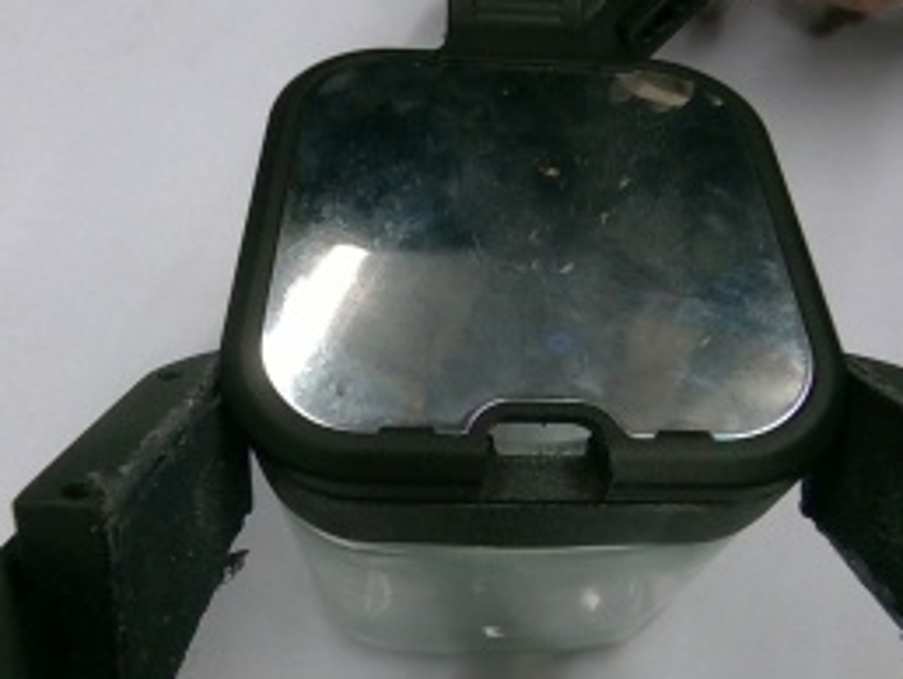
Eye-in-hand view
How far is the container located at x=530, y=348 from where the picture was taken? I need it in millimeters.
Maybe 75 millimeters.
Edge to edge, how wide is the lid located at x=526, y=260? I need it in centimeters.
roughly 6.1 centimeters
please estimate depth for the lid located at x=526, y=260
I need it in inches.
Somewhere near 3.2 inches.
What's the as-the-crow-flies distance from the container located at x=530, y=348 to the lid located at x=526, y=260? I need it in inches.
Just about 0.4 inches.
